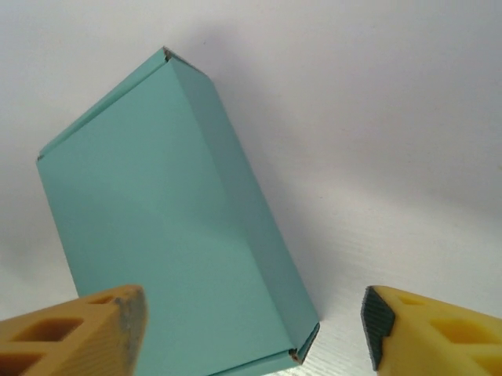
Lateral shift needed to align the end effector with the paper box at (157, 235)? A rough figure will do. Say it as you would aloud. left five centimetres
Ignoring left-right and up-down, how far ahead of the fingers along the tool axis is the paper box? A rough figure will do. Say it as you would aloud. five centimetres
